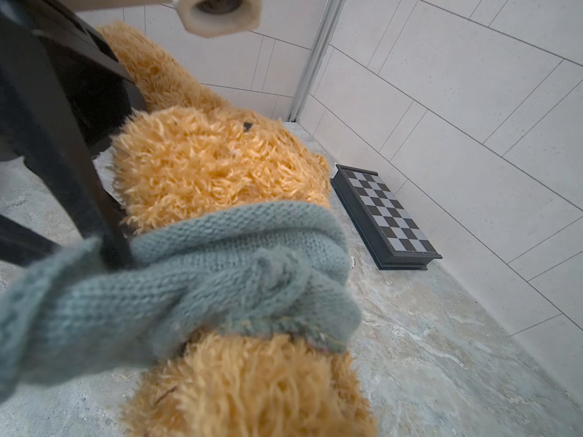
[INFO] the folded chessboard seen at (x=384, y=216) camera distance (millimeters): 516
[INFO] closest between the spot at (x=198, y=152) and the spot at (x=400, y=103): spot at (x=198, y=152)
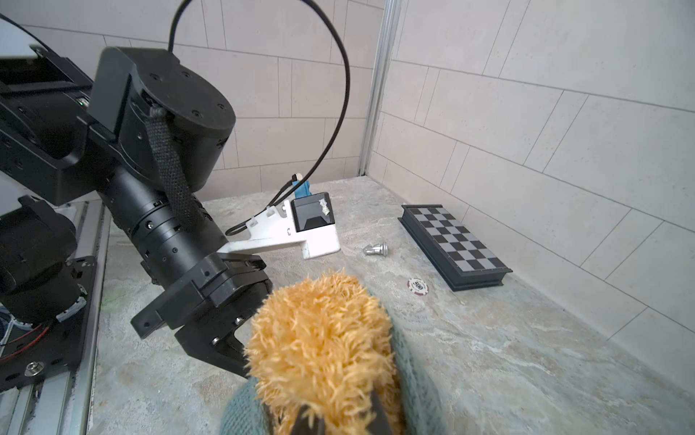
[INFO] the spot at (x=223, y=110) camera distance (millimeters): 166
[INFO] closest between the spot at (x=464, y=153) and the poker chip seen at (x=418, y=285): poker chip seen at (x=418, y=285)
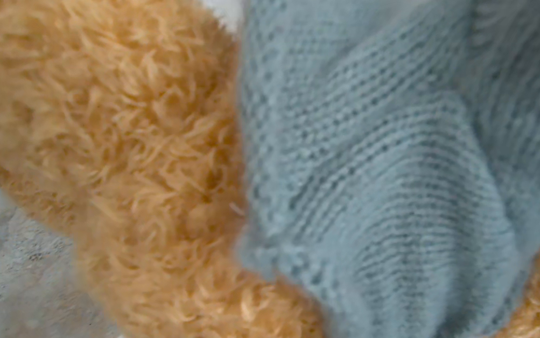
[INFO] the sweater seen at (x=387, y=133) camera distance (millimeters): 64
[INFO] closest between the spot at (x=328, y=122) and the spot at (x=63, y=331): spot at (x=328, y=122)
